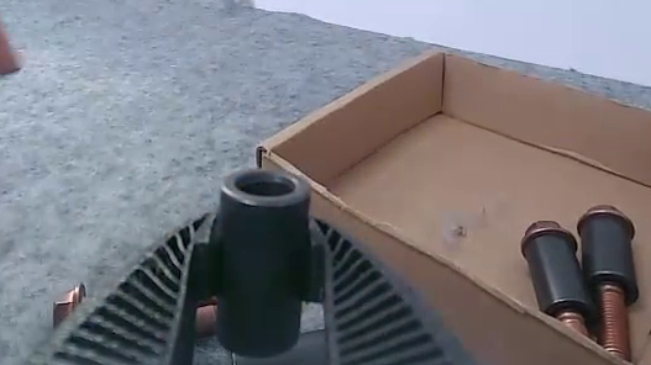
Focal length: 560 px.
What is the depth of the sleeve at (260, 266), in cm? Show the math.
Real span ~ 3.8 cm
Edge pixels: (260, 168), (260, 355)
Apparent span = 355 - 168 = 187 px
Depth = focal length * real span / apparent span = 560 * 3.8 / 187 = 11.4 cm
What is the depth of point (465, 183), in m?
0.282
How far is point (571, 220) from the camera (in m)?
0.258
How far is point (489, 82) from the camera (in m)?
0.318
